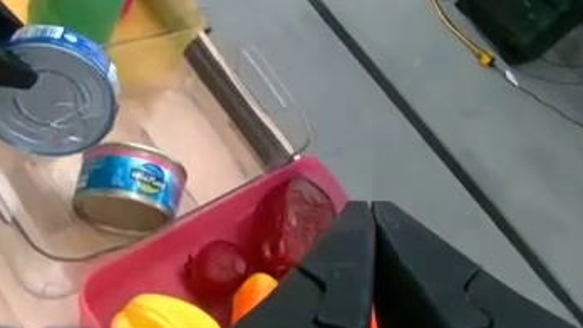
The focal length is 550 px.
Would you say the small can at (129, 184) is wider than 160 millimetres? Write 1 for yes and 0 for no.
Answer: 0
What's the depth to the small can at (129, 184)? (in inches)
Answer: 16.1 inches
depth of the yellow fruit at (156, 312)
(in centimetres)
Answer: 39.4 centimetres
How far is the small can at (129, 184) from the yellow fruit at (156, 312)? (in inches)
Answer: 3.8 inches
